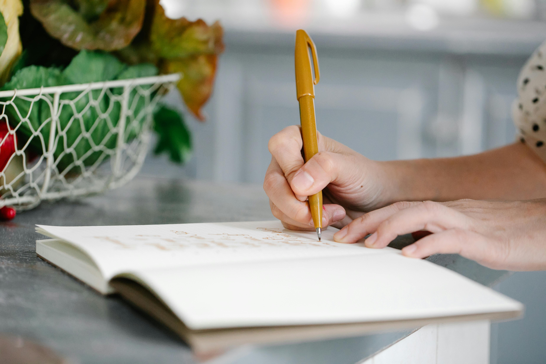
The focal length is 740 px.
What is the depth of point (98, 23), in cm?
60.8
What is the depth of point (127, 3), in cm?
61.6
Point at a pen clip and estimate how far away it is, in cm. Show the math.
Pixel: (314, 58)
Opposite edges: (305, 31), (318, 82)
Apparent span = sqrt((318 - 305)**2 + (82 - 31)**2) = 53 px
True span ~ 3.9 cm
Distance from the camera = focal length * true span / apparent span = 740 * 3.9 / 53 = 54.5 cm
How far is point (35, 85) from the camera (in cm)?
56.1
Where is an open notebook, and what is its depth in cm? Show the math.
Pixel: (265, 280)
Opposite edges: (36, 250), (521, 309)
Apparent span = sqrt((521 - 36)**2 + (309 - 250)**2) = 489 px
True span ~ 25.8 cm
Distance from the camera = focal length * true span / apparent span = 740 * 25.8 / 489 = 39.0 cm
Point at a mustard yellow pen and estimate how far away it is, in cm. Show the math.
Pixel: (307, 111)
Opposite edges: (301, 29), (319, 238)
Apparent span = sqrt((319 - 301)**2 + (238 - 29)**2) = 210 px
True span ~ 15.3 cm
Distance from the camera = focal length * true span / apparent span = 740 * 15.3 / 210 = 53.9 cm
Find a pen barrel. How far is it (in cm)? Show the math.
Pixel: (310, 150)
Opposite edges: (305, 95), (318, 227)
Apparent span = sqrt((318 - 305)**2 + (227 - 95)**2) = 133 px
True span ~ 9.6 cm
Distance from the camera = focal length * true span / apparent span = 740 * 9.6 / 133 = 53.4 cm
